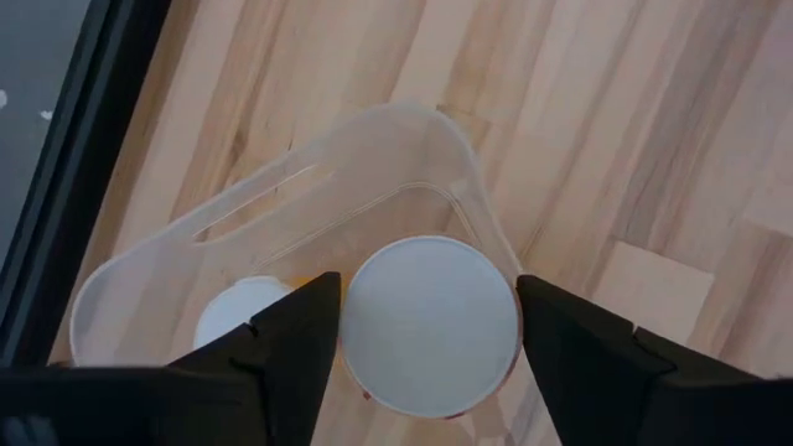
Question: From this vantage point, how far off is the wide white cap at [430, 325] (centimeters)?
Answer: The wide white cap at [430, 325] sits about 10 centimeters away.

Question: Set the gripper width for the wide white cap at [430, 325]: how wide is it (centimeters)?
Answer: Around 4 centimeters across.

